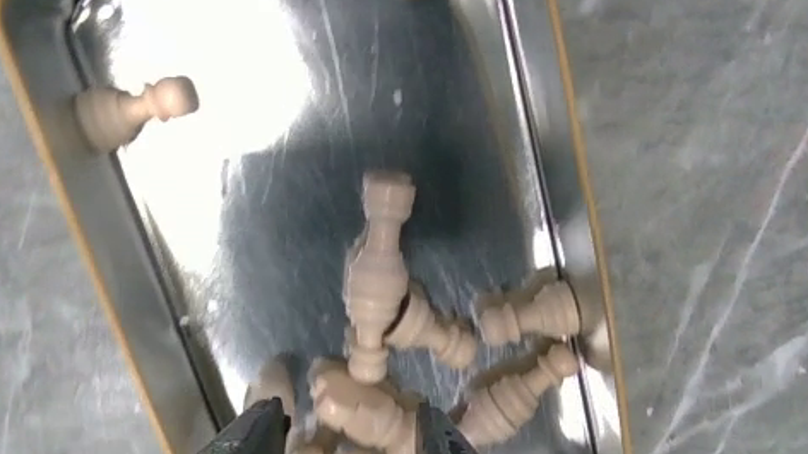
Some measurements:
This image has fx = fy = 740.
[INFO] range to the tin at <223, 55> from gripper tips: 111 mm
